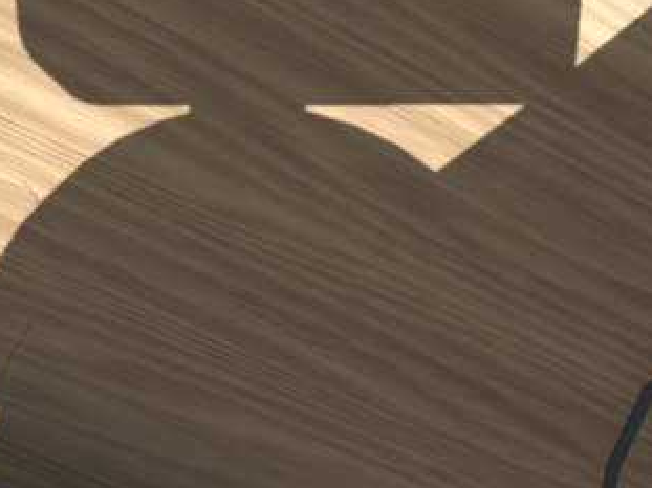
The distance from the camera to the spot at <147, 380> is nineteen centimetres.
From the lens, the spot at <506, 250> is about seventeen centimetres away.
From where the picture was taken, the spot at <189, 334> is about eighteen centimetres away.
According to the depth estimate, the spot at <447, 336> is eighteen centimetres from the camera.
